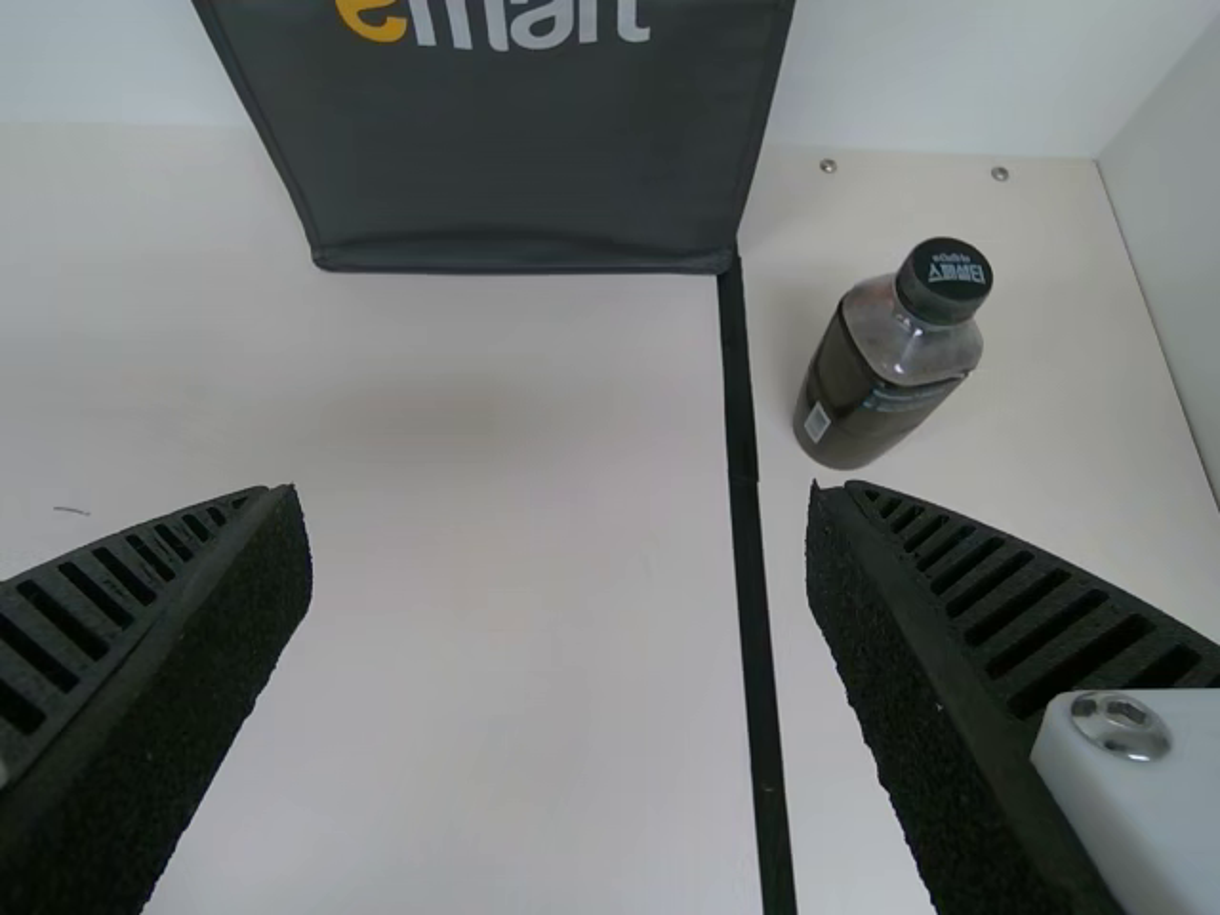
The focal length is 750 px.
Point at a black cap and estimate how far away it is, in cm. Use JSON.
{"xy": [946, 275], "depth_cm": 33.9}
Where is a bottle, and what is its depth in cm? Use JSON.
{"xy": [904, 342], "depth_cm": 36.4}
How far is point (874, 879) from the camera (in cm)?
38.2
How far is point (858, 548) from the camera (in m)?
0.096
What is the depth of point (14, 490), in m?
0.448
